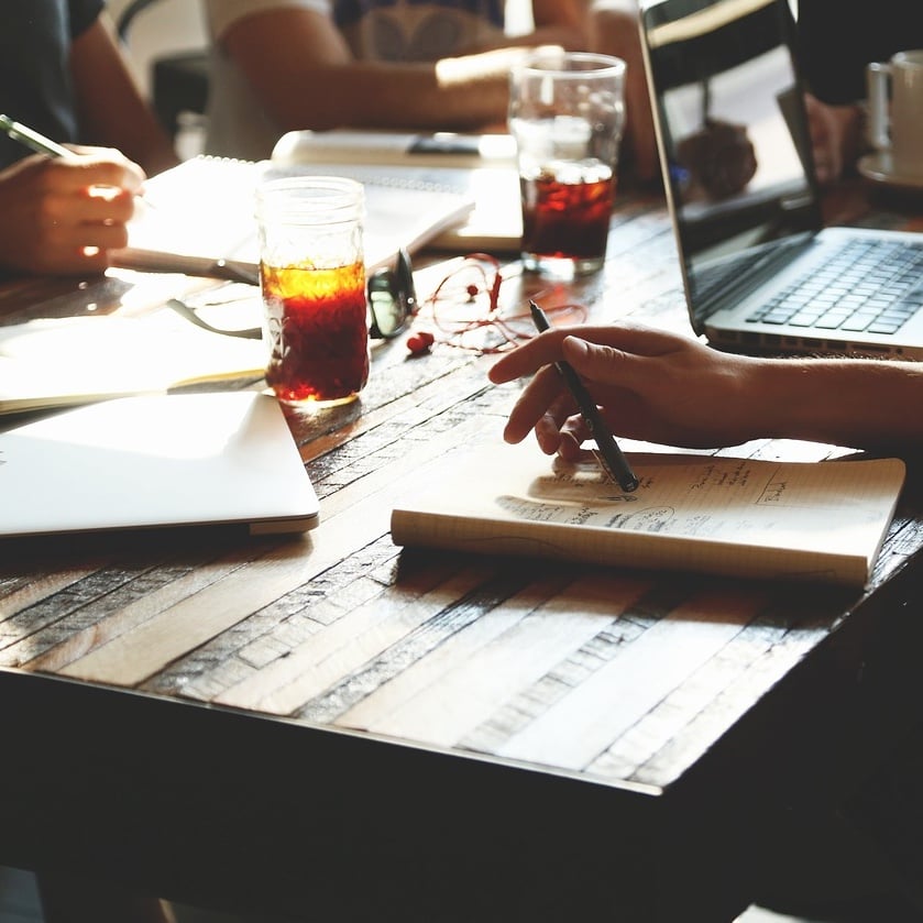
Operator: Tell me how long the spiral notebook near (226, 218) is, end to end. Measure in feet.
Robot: 0.8
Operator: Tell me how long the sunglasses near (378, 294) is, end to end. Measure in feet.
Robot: 0.5
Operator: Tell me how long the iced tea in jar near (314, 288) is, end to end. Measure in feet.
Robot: 0.4
